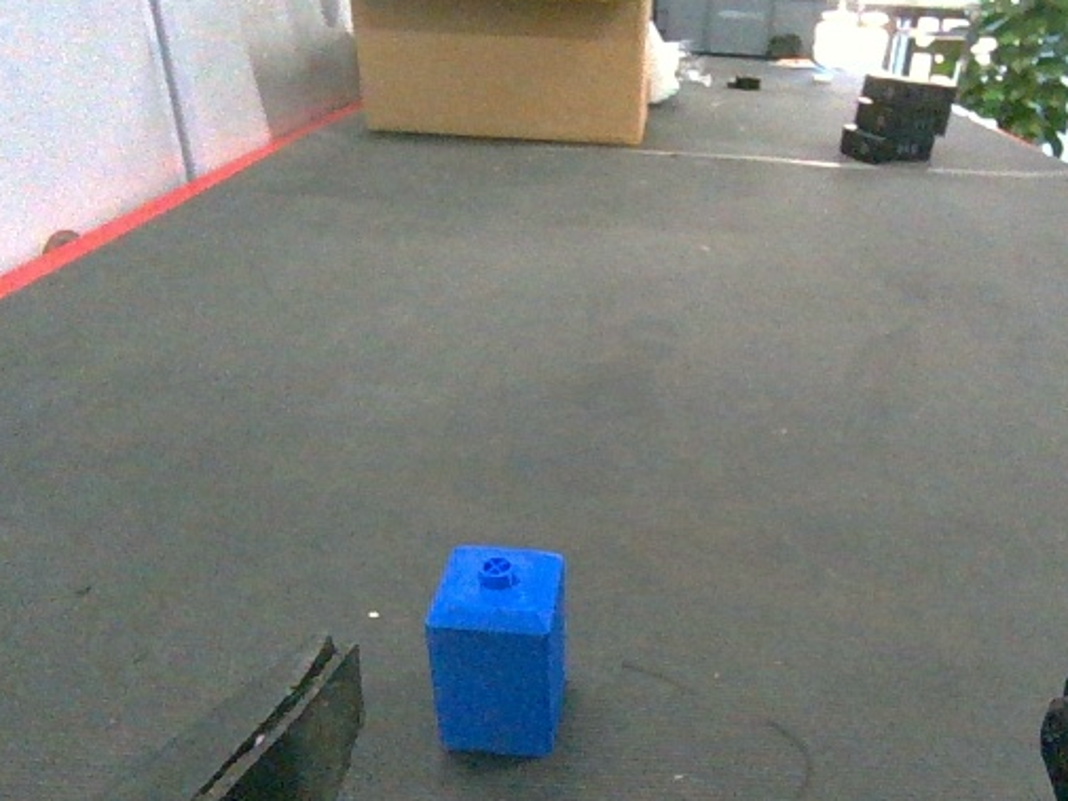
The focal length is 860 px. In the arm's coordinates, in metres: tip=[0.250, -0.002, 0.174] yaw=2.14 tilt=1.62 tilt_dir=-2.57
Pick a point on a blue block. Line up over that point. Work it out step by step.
Blue block: at (498, 649)
Spot straight below the gripper: below the picture
Offset right in the picture ≈ -0.059 m
Offset up in the picture ≈ 0.165 m
Picture right, in the arm's axes = (cos(yaw), sin(yaw)) = (cos(2.14), sin(2.14)) = (-0.539, 0.842)
Picture up, in the arm's axes = (-sin(yaw), cos(yaw)) = (-0.842, -0.539)
Move = offset right × picture right + offset up × picture up = -0.059 × (-0.539, 0.842) + 0.165 × (-0.842, -0.539) = (-0.107, -0.139) m
New position = tip + move = (0.250, -0.002) + (-0.107, -0.139) = (0.143, -0.141) m
Length of the move = √((-0.107)² + (-0.139)²) = 0.175 m
Lined up to begin with (within 0.02 m)? 0.175 ≥ 0.02, so no
